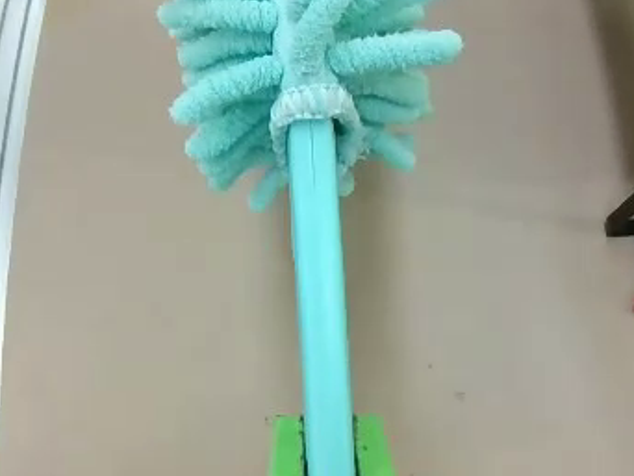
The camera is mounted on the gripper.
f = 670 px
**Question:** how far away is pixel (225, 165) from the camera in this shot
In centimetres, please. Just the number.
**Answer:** 15.5

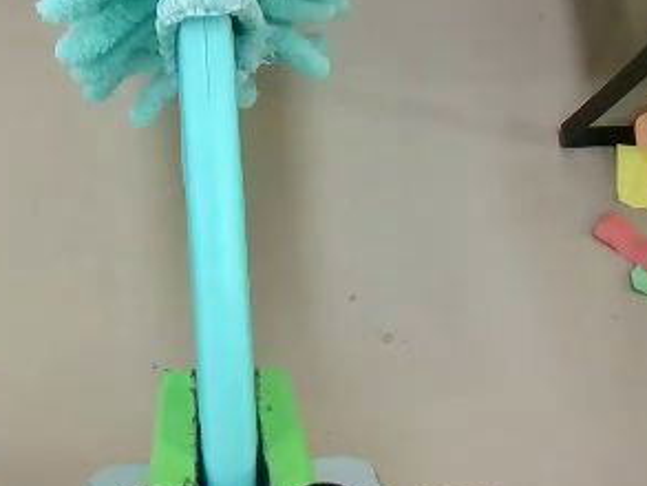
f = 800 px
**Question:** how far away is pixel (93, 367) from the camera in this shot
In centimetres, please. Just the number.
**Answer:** 38.5

